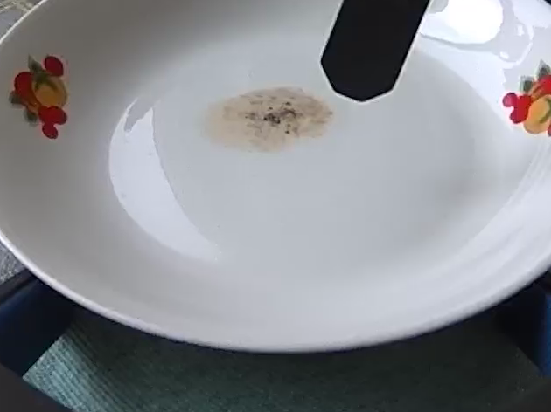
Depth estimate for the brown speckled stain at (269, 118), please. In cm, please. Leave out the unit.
20.1

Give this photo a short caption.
White dish with a brownish smudge

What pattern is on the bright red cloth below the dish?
The cloth is green, not red.

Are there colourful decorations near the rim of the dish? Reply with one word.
Yes

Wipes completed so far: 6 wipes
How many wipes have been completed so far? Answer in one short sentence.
6 wipes have been completed so far.

